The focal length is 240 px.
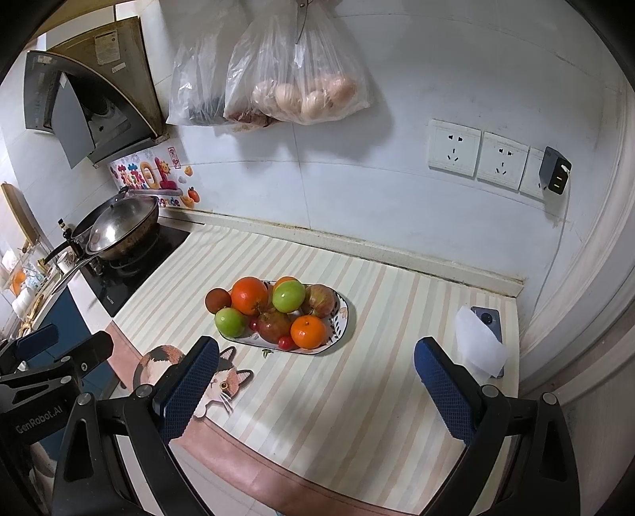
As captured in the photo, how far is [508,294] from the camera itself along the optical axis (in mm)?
441

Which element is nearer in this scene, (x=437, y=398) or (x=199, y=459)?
(x=437, y=398)

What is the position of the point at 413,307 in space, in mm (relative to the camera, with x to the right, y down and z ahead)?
(199, 78, 467)

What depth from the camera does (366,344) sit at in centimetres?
42.9

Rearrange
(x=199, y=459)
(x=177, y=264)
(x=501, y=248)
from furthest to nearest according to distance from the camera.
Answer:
(x=177, y=264), (x=501, y=248), (x=199, y=459)

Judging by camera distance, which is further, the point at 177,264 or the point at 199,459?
the point at 177,264

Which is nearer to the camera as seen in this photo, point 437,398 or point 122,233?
point 437,398

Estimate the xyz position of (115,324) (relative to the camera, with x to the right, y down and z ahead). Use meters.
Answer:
(-0.573, 0.157, 0.515)

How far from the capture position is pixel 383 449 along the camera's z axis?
0.290m

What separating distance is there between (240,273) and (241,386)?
0.961 ft

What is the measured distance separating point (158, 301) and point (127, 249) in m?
0.212

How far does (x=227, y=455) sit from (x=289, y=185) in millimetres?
562

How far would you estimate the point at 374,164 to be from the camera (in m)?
0.417

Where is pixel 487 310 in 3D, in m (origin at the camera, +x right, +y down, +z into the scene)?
(0.364, 0.087, 0.423)

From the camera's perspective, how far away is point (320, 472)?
0.275 metres

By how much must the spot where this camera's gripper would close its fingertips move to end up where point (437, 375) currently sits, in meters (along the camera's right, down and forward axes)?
(0.051, 0.009, -0.041)

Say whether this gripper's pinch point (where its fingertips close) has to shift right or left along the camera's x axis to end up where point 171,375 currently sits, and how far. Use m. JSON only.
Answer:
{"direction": "left", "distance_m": 0.058}

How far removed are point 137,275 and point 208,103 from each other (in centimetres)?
59.2

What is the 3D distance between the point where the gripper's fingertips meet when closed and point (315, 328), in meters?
0.284

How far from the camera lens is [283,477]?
27.2 cm

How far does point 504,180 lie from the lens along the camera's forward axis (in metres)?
0.304

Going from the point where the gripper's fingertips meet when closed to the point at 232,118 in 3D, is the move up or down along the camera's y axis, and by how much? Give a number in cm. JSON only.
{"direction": "up", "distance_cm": 28.3}

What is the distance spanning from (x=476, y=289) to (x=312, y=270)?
1.276 ft

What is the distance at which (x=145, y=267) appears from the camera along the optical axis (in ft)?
2.186

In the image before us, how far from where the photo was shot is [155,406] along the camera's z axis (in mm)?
62

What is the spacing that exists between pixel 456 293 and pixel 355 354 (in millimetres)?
264

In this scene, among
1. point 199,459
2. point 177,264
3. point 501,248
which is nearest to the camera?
point 199,459
